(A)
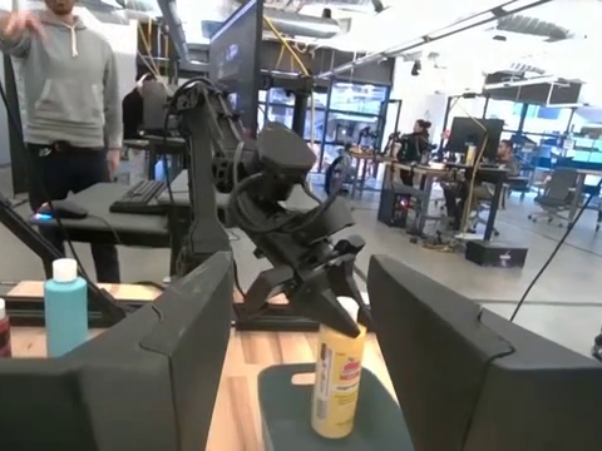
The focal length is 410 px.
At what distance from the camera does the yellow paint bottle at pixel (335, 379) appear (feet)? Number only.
1.5
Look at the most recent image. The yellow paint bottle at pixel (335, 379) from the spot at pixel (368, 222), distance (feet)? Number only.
16.8
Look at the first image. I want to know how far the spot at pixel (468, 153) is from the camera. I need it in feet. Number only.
14.9
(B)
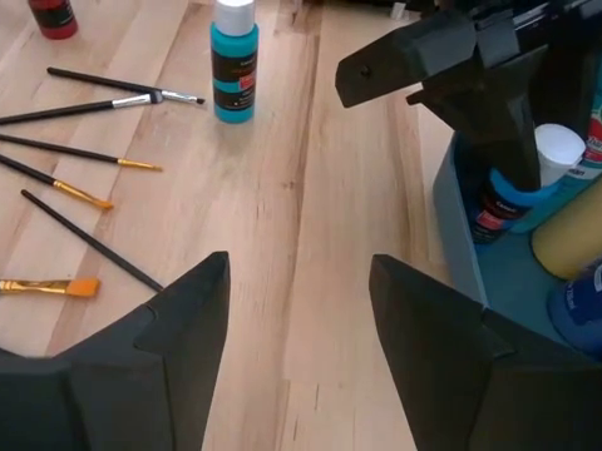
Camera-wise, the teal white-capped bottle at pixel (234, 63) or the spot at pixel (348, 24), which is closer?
teal white-capped bottle at pixel (234, 63)
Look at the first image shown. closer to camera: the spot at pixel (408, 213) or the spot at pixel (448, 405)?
spot at pixel (448, 405)
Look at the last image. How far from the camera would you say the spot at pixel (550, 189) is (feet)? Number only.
0.8
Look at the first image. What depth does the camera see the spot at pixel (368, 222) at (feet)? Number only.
18.0
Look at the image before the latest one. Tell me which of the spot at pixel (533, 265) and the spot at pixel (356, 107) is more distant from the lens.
spot at pixel (356, 107)
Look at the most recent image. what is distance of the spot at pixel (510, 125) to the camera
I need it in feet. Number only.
0.7
